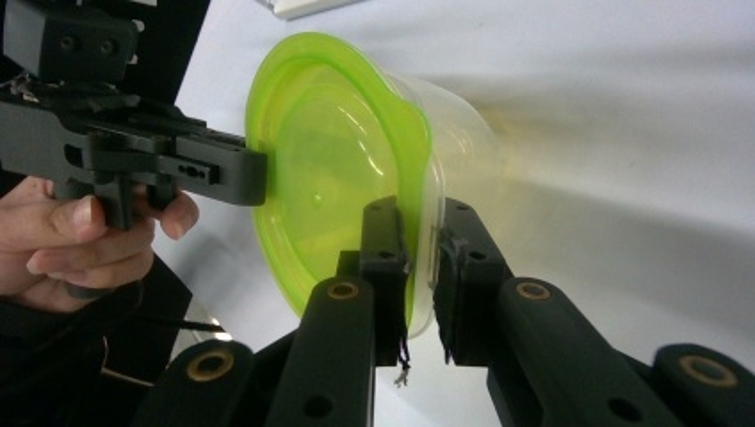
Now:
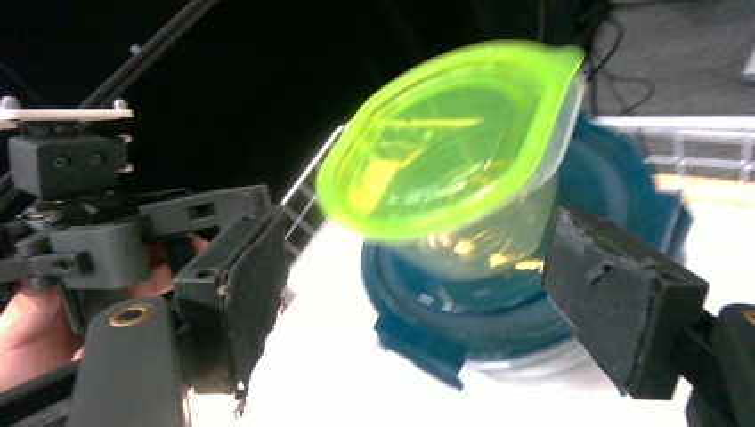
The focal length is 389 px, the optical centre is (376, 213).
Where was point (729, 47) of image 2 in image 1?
out of view
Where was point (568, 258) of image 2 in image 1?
on the gripper
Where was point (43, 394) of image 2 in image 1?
on the gripper
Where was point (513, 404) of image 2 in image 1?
out of view
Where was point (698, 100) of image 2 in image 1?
out of view
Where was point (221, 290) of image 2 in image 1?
on the gripper
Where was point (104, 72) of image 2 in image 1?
out of view
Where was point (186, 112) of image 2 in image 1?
out of view
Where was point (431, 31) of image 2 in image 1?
out of view
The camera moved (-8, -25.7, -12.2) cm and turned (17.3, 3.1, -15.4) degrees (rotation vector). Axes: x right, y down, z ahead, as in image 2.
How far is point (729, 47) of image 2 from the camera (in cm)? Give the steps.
Same point in image 1: out of view, so can't triangulate
Estimated depth ≈ 129.7 cm
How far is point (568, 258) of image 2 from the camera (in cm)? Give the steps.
Same point in image 1: it moves with the camera, so can't triangulate
Estimated depth ≈ 8.8 cm
